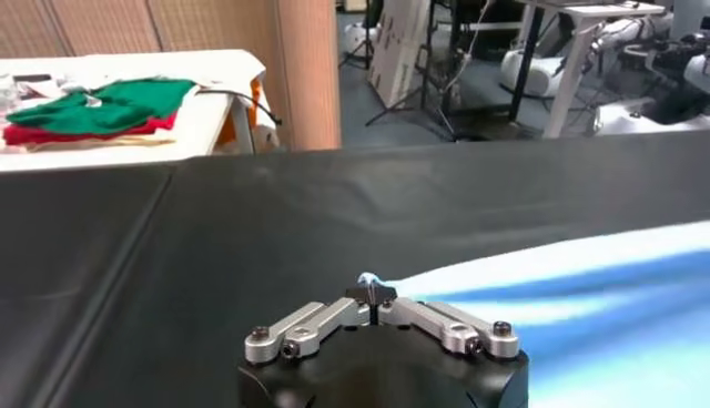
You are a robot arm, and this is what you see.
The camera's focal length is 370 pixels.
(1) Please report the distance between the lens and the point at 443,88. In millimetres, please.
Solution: 2227 mm
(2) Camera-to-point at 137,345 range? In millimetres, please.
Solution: 257 mm
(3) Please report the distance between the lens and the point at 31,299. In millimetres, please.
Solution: 284 mm
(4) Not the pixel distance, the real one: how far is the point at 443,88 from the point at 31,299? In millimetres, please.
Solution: 2242 mm
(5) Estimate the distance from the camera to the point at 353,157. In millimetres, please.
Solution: 474 mm
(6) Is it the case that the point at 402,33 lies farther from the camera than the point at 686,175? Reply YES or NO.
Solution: YES
